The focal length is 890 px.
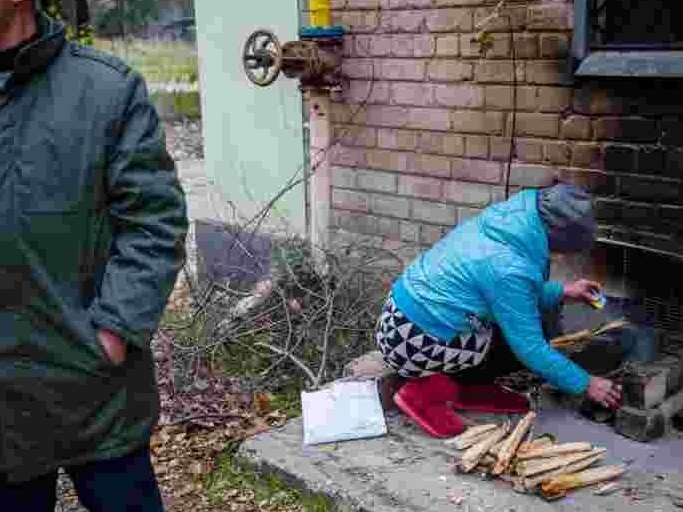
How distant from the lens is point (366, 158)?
5.91 meters

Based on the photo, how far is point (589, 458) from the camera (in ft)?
12.6

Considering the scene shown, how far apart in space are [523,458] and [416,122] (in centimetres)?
242

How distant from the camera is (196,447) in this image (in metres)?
4.53

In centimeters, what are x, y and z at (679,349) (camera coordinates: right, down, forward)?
(173, 48, 453)

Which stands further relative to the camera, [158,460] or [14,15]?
[158,460]

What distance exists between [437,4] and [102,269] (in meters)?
3.43

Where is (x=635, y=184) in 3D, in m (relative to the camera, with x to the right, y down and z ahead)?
(1.50, -0.37, 4.54)

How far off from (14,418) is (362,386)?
2.29 meters

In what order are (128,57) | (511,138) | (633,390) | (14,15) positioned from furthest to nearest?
1. (128,57)
2. (511,138)
3. (633,390)
4. (14,15)

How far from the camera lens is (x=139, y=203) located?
2.36 m

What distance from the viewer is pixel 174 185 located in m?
2.42

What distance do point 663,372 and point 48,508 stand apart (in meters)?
2.90

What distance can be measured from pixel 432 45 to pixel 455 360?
2.09 metres

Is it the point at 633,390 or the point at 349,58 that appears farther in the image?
the point at 349,58

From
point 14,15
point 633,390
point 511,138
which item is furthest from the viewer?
point 511,138

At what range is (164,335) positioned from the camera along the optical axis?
571 centimetres

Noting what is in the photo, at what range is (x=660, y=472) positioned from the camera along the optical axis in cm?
382

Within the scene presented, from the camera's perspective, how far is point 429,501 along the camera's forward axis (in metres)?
3.63

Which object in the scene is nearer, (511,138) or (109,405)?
(109,405)

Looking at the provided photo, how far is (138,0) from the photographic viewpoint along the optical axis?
37.3 m

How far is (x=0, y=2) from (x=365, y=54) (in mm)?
3691

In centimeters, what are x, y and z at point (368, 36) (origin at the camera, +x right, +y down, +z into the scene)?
(17, -140, 571)
